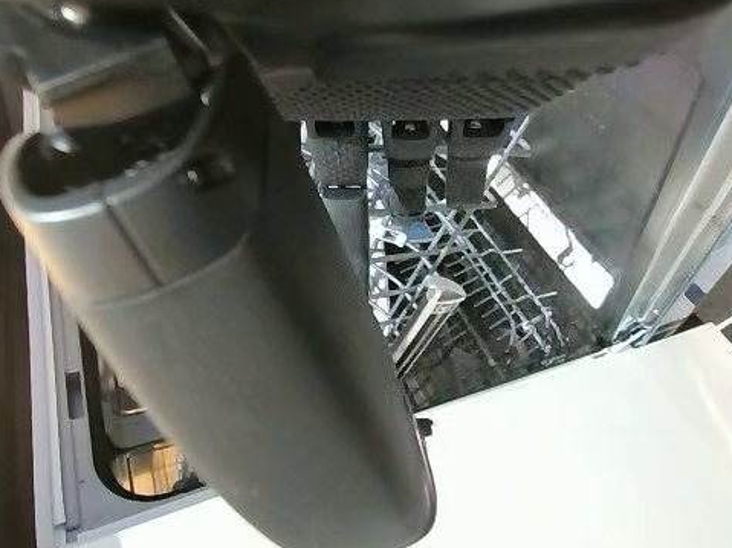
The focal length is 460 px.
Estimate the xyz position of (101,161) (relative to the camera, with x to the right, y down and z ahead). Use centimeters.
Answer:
(-2.9, -1.2, 5.3)

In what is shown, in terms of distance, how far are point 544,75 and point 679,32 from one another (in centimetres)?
1.7

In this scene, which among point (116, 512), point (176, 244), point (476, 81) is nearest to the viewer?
point (176, 244)

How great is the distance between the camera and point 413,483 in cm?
8.7

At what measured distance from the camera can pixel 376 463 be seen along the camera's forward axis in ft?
0.256

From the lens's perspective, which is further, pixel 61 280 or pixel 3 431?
pixel 3 431

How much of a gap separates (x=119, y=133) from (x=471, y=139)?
0.309ft

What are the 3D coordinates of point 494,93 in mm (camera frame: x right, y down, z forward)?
(21, -29, 77)

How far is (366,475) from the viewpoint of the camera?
7.7 centimetres

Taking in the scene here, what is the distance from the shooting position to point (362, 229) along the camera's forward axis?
140 millimetres

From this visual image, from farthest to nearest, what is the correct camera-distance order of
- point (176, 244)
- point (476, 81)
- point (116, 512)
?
point (116, 512) → point (476, 81) → point (176, 244)

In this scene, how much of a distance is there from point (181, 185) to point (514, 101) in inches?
2.26

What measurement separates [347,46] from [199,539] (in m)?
0.283

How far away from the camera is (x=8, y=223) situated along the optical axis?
1.204ft

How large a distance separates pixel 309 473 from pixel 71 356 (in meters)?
0.305

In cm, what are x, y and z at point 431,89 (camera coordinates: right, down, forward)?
(1.0, -2.9, 7.4)

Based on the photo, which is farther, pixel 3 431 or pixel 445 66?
pixel 3 431

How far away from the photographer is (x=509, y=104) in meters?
0.081

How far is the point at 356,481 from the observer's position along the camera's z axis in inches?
3.02

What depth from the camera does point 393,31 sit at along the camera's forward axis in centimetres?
5.9

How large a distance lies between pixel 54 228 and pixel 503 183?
550 mm

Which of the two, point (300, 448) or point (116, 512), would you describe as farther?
point (116, 512)

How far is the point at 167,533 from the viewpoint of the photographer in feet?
0.837
